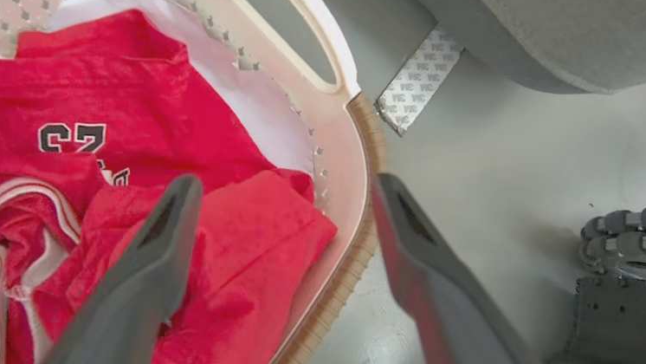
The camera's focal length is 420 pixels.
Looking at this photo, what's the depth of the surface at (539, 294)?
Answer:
Approximately 47.3cm.
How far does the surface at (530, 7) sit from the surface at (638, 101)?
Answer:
~41.9cm
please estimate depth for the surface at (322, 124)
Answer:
Roughly 23.8cm from the viewpoint.
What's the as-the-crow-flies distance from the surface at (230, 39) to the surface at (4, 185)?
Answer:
Around 14.5cm, point to point.
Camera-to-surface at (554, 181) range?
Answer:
The depth is 52.2cm.
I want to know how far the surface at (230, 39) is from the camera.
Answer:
It's 23.6cm away.
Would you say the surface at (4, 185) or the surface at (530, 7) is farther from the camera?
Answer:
The surface at (530, 7) is more distant.
